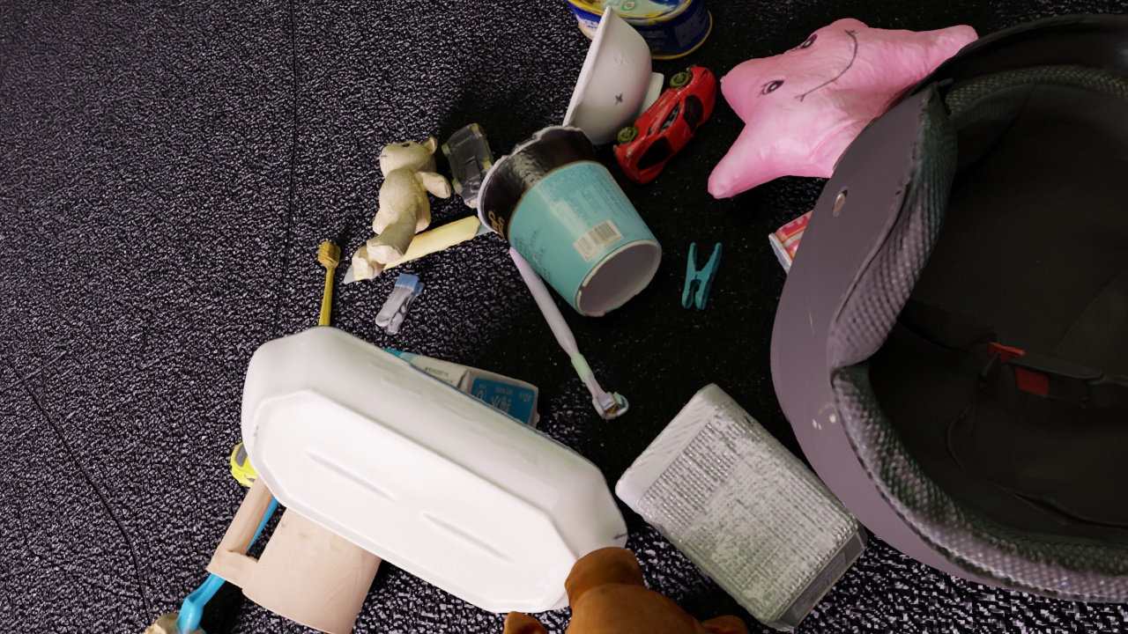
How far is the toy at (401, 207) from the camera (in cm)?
72.9
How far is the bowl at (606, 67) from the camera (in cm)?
67.4
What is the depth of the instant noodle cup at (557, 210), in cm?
62.2
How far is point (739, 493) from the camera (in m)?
0.435
